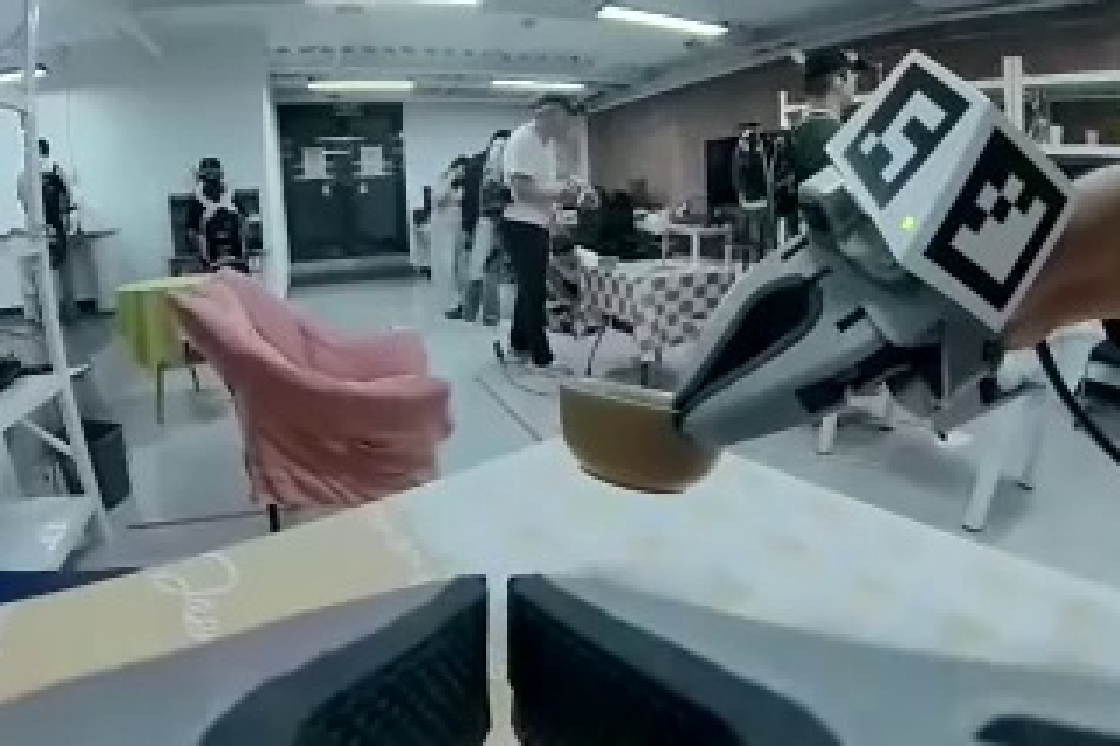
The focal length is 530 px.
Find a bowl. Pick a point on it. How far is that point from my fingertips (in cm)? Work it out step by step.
Where the fingertips would meet: at (530, 562), depth ≈ 11.0 cm
Bowl: at (621, 436), depth ≈ 26.8 cm
Ahead = object depth - fingertip depth = 26.8 - 11.0 = 15.8 cm
Right of the fingertips ≈ 5.8 cm
Down from the fingertips ≈ 0.8 cm
Straight-line distance = √(ahead² + right² + down²) = √(15.8² + 5.8² + 0.8²) = 16.8 cm
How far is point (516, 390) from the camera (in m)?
3.055
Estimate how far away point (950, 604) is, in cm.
27.5
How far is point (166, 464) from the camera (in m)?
2.132
